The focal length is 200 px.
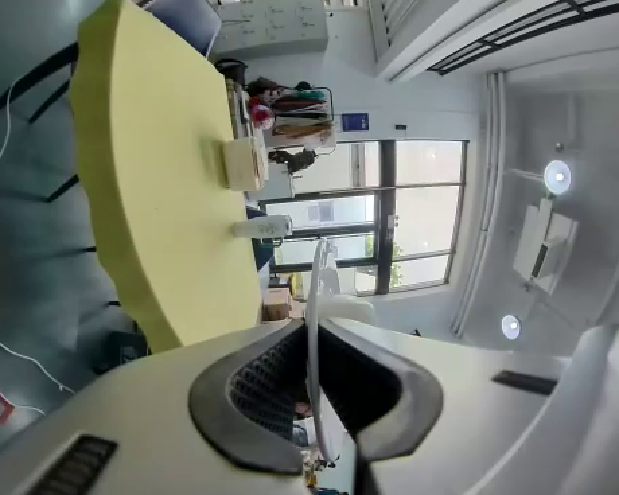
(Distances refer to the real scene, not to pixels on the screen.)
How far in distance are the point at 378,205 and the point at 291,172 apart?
192.1 cm

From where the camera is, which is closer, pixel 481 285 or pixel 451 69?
pixel 451 69

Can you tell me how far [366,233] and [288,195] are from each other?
188.8 centimetres

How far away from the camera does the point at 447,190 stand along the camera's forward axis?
3820mm

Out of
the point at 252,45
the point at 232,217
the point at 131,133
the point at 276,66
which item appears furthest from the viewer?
the point at 276,66

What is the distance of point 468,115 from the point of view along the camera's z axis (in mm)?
2835

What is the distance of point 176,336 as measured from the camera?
419 mm

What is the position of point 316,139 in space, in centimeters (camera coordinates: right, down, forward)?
(11.6, -161.0, 276.8)

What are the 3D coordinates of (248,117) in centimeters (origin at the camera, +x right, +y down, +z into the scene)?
(-70.5, -147.3, 198.6)

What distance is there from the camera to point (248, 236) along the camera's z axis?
2.733 feet

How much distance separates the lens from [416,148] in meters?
3.408

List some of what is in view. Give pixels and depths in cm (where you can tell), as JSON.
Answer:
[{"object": "table", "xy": [147, 175], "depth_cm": 33.7}, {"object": "plate", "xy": [316, 285]}]

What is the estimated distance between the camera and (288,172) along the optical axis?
3.026 metres

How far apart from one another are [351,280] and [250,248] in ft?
13.205

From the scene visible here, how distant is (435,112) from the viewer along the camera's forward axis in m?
2.852

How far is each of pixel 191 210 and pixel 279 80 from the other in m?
3.326

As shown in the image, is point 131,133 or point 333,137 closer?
point 131,133

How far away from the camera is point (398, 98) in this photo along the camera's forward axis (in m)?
2.759
